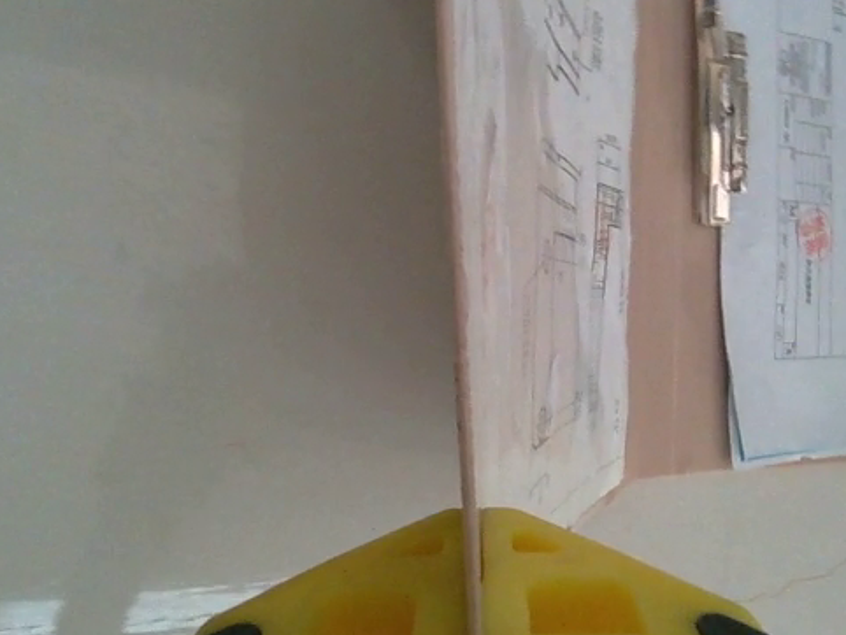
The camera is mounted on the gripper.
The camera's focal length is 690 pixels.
Operator: To push the folder aside, should the gripper travel along the left or right part of the frame?
Robot: right
Operator: If this image were displayed mirrored, would the folder show up on the right or left half?
Robot: left
